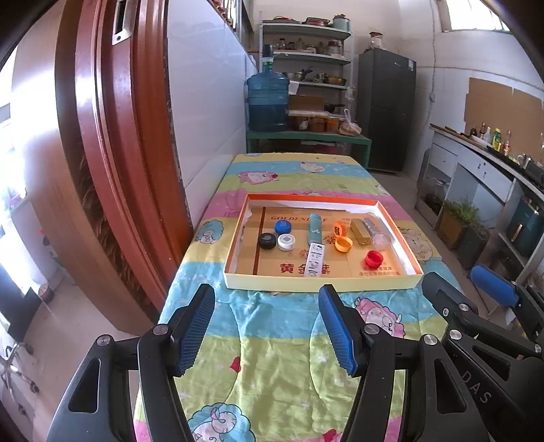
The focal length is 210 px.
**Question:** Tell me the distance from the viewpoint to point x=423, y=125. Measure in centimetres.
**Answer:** I'd estimate 166.0 centimetres.

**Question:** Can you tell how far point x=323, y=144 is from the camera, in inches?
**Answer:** 75.9 inches.

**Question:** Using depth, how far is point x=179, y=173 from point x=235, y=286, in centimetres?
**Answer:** About 23.3 centimetres apart.

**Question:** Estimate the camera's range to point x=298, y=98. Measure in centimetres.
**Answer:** Maybe 117.2 centimetres.

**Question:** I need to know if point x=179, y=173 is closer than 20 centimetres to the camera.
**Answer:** no

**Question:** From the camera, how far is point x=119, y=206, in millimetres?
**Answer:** Estimated at 286 millimetres.

